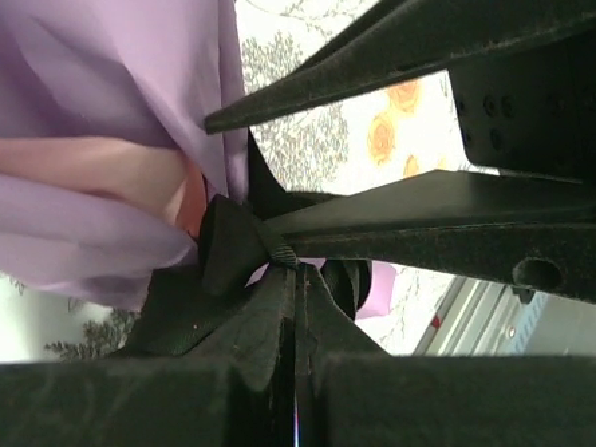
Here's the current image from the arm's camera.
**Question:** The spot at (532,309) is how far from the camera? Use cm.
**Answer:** 50.9cm.

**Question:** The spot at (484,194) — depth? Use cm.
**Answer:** 12.7cm.

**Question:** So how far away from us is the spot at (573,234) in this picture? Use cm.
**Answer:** 10.1cm.

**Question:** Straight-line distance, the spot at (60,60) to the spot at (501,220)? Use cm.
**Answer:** 10.7cm.

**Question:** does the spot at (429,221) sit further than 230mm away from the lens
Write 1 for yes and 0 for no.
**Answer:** 0

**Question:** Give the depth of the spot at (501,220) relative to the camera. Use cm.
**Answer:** 10.9cm.

